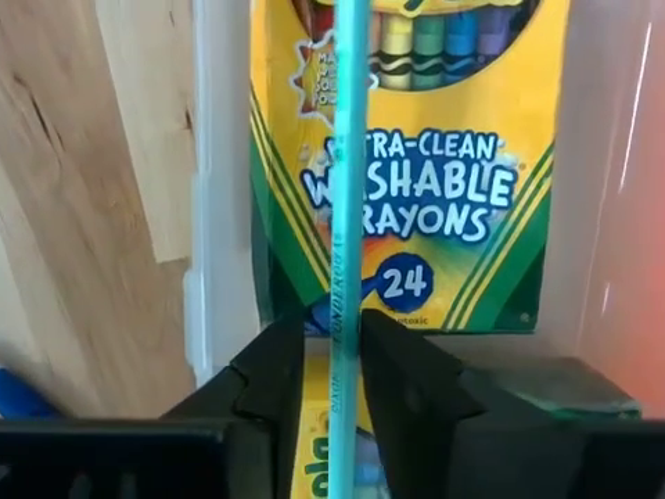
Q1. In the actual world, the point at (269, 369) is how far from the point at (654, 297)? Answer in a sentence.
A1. It comes to 5.9 inches.

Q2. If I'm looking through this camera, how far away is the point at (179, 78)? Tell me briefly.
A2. About 5.0 inches from the camera.

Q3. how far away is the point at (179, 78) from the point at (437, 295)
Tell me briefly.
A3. About 3.7 inches apart.

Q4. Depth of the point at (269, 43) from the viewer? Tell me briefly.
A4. 3.8 inches.

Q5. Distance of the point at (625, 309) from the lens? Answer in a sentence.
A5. It's roughly 6.4 inches from the lens.

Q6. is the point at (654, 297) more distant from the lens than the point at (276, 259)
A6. Yes

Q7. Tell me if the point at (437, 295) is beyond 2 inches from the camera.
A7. Yes

